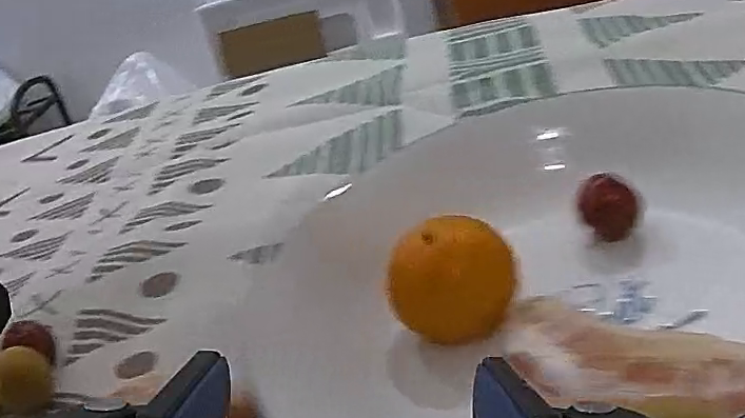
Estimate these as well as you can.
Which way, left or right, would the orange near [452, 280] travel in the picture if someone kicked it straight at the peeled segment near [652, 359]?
right
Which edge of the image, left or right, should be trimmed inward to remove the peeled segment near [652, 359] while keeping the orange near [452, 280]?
right
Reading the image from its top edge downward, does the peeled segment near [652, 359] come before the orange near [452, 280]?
no
